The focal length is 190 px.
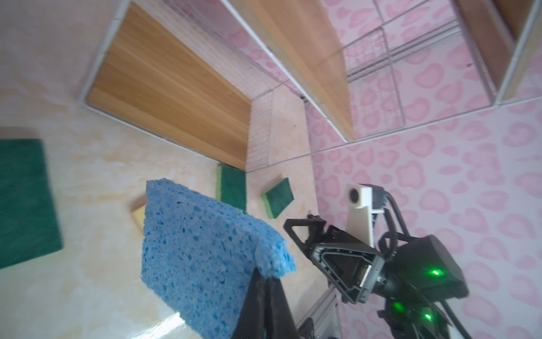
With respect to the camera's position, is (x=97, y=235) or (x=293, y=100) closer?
(x=97, y=235)

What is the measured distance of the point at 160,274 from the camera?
0.13 m

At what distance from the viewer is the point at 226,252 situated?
0.310 feet

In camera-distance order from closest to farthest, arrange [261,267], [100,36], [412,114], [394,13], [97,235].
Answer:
[261,267]
[97,235]
[100,36]
[394,13]
[412,114]

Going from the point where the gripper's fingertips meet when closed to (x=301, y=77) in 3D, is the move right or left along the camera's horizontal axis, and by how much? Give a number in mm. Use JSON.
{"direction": "right", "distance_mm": 40}

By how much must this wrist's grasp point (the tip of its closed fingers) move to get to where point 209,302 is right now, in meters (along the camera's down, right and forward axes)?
(0.015, -0.028, 0.005)

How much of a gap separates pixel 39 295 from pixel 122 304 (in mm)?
83

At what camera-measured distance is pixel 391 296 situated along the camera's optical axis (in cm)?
29.3

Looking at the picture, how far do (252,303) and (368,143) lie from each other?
75.7cm

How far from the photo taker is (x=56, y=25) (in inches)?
9.59

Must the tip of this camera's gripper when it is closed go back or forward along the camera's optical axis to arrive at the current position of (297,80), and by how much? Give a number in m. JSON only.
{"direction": "forward", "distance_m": 0.107}

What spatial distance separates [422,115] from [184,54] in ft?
2.32

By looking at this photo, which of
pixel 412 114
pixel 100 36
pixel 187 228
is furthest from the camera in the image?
pixel 412 114

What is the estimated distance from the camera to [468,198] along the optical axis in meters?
0.54

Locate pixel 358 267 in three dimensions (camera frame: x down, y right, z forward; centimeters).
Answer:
(11.2, 11.7, 23.2)

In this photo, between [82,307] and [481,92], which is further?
[481,92]

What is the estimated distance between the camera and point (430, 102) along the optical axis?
59.3cm

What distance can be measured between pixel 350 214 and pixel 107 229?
13.79 inches

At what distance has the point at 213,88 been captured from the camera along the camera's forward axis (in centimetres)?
41.6

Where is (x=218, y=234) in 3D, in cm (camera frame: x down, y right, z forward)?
(3.1, -2.3, 9.8)

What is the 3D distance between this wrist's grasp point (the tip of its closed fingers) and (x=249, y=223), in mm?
26

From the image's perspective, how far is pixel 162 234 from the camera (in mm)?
124

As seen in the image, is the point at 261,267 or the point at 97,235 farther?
the point at 97,235

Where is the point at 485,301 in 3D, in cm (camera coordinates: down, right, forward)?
(33.1, 59.8, 50.9)

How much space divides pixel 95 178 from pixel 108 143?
4.9 centimetres

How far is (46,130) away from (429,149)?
860 mm

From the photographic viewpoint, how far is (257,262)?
0.276 feet
